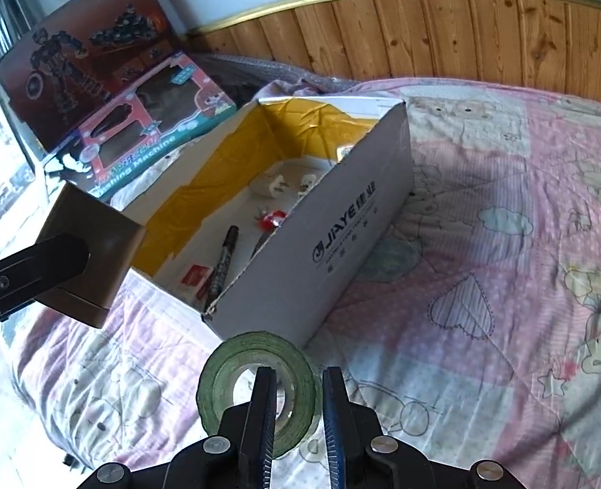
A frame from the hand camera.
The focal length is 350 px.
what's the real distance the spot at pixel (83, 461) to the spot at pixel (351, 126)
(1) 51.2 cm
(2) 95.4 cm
1
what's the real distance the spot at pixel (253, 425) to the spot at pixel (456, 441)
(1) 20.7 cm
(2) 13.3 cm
1
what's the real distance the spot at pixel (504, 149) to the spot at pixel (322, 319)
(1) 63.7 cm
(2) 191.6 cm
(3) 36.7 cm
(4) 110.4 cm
3
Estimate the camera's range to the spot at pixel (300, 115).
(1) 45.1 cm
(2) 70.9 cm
1
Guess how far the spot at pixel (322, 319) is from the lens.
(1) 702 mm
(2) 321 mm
2
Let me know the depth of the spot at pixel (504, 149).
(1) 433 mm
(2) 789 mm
1
